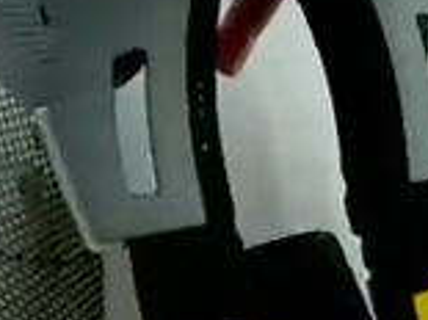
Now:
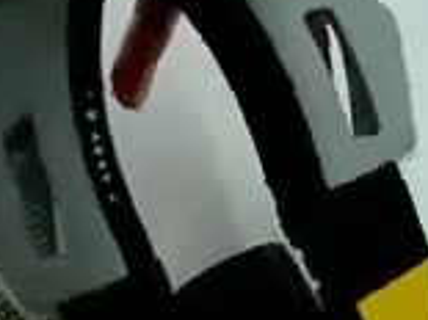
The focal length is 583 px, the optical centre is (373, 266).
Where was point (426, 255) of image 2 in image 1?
out of view
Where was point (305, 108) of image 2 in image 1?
[402, 101]
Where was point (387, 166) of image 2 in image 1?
out of view
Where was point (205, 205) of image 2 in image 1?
[257, 190]
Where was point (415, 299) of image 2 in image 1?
out of view
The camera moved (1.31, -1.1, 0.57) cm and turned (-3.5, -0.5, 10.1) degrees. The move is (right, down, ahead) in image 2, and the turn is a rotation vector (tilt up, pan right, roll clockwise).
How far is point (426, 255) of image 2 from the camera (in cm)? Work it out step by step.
In image 1: out of view, so can't triangulate
Depth by eye ~ 11.6 cm
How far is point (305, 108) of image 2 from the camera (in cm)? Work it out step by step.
In image 1: (402, 101)
Lens distortion: too large to triangulate
Depth by eye ~ 10.0 cm
